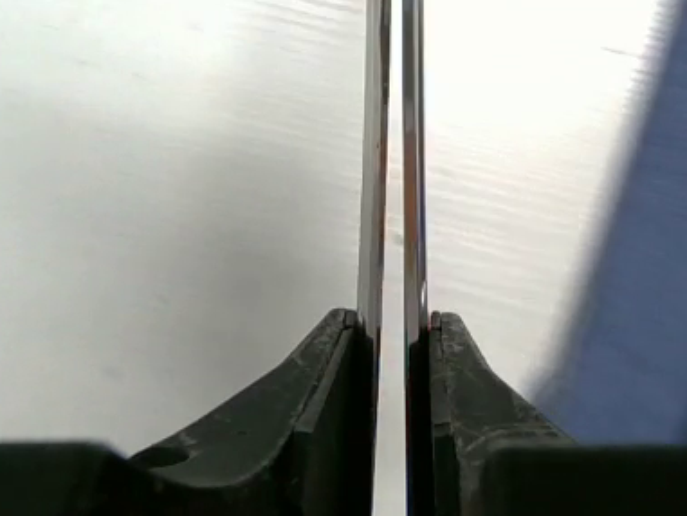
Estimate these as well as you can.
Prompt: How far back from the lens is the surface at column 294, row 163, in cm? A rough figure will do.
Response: Approximately 25 centimeters.

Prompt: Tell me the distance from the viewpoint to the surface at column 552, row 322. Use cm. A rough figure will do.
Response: Approximately 27 centimeters.

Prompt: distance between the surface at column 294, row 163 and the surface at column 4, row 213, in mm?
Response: Approximately 101 millimeters.

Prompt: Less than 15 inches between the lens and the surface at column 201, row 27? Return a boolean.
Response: True

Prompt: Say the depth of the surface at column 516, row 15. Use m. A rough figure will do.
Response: Approximately 0.24 meters.

